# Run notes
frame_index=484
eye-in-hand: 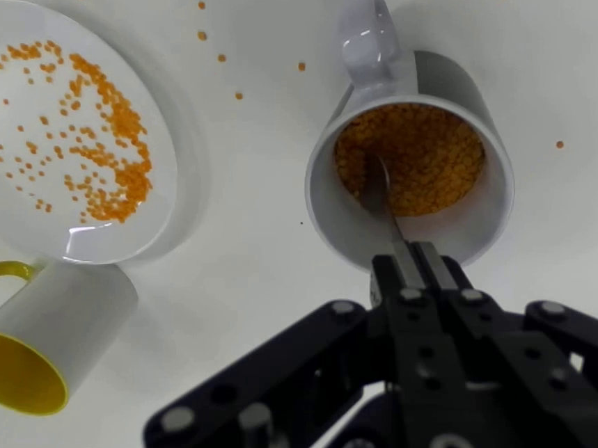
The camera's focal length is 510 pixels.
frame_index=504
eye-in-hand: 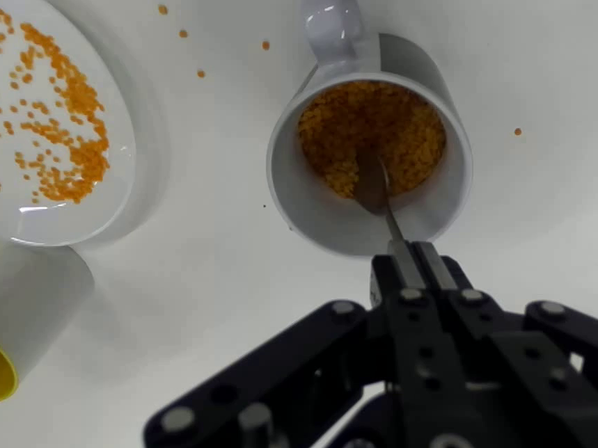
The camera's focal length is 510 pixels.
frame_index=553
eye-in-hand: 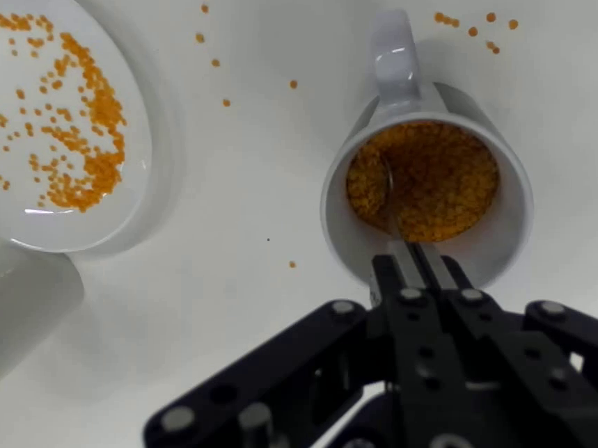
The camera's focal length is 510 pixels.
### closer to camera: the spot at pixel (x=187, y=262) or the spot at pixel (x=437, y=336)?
spot at pixel (x=437, y=336)

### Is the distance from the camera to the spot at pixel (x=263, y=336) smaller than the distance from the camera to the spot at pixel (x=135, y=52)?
no

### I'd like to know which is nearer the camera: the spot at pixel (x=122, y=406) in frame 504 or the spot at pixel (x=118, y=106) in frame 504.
spot at pixel (x=118, y=106) in frame 504

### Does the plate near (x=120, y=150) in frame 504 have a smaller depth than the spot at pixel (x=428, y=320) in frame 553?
no

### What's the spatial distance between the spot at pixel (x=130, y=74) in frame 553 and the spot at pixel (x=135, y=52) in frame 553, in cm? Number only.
1.3

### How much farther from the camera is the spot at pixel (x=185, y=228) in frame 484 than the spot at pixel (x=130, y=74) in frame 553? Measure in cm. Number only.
6.1

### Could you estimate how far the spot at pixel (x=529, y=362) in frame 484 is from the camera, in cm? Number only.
9.7

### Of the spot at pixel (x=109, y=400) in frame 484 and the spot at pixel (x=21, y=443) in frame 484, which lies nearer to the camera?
spot at pixel (x=109, y=400) in frame 484

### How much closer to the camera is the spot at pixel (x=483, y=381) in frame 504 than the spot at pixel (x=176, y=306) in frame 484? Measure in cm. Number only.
31.2

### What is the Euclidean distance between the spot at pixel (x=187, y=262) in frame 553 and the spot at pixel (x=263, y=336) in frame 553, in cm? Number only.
8.0

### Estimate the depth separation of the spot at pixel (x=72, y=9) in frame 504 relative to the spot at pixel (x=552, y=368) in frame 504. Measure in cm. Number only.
20.1

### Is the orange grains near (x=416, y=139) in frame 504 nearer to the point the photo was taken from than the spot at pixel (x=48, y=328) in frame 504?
yes

